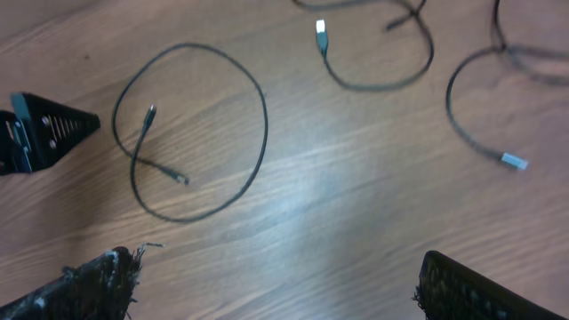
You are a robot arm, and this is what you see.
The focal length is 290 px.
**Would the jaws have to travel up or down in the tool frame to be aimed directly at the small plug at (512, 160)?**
Move the gripper down.

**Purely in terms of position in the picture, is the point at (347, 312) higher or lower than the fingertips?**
The point at (347, 312) is lower in the picture.

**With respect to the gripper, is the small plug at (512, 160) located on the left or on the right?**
That's right.

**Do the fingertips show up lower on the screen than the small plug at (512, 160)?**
Yes.

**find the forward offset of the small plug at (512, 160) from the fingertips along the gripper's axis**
About 268 mm, forward only.

